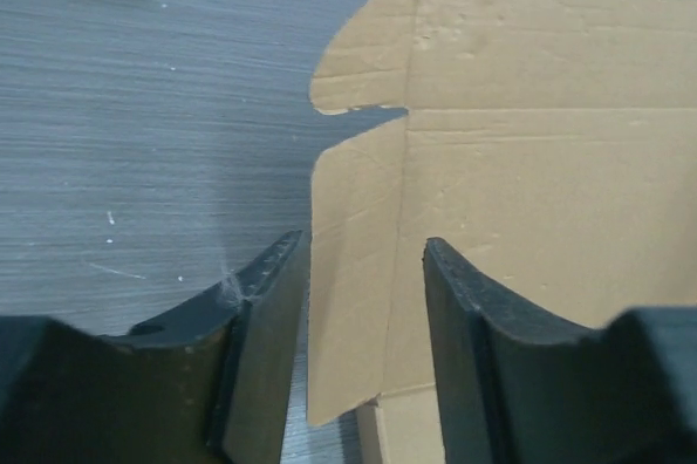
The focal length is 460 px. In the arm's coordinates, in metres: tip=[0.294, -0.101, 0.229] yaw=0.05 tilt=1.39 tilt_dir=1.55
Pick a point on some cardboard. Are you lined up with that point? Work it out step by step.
Cardboard: pixel (566, 141)
Where the gripper would land if lowered vertically: (253, 344)
Offset right in the picture: about 0.122 m
Offset up in the picture: about 0.081 m
Picture right, in the arm's axes = (cos(yaw), sin(yaw)) = (cos(0.05), sin(0.05)) = (0.999, 0.050)
Picture up, in the arm's axes = (-sin(yaw), cos(yaw)) = (-0.050, 0.999)
Move = offset right * picture right + offset up * picture up = 0.122 * (0.999, 0.050) + 0.081 * (-0.050, 0.999) = (0.118, 0.087) m
New position = tip + move = (0.294, -0.101) + (0.118, 0.087) = (0.412, -0.014) m
Length of the move = sqrt(0.118^2 + 0.087^2) = 0.147 m
Lined up (within 0.02 m)? 0.147 >= 0.02, so no
